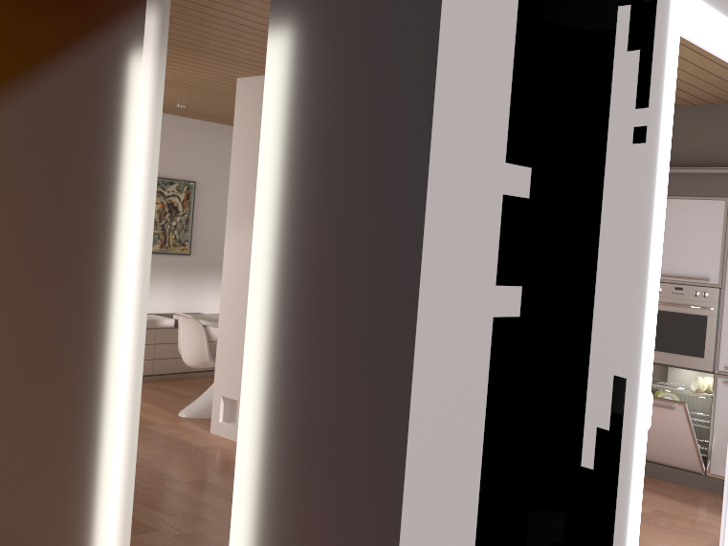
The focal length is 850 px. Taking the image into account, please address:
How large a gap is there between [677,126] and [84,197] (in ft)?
14.2

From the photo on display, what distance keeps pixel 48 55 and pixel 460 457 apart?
2.52 meters

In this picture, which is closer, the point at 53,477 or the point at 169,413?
the point at 53,477

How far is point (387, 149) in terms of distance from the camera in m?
2.29

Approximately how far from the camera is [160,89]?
3.22 m

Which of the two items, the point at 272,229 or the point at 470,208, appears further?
the point at 272,229

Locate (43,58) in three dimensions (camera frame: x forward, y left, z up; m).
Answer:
(3.70, 1.38, 0.92)

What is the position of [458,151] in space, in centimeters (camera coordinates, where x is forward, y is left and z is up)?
(228, -26, 33)

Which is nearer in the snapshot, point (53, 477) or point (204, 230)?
point (53, 477)

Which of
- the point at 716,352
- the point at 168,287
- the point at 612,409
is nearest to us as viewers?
the point at 612,409

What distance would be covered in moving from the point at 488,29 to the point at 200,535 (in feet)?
10.2

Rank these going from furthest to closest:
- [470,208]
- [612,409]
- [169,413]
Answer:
1. [169,413]
2. [612,409]
3. [470,208]

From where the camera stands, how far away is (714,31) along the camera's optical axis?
3.49 m

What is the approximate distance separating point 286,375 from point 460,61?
1.05 metres

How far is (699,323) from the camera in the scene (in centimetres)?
589

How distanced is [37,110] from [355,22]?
1.92 meters

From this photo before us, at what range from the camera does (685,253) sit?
235 inches

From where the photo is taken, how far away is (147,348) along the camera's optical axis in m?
8.41

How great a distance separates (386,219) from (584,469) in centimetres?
126

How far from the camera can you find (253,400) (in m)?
2.66

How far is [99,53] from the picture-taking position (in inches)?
133

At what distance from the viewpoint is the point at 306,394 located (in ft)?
8.18

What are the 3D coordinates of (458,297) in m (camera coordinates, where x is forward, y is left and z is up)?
(2.33, -0.26, -0.07)
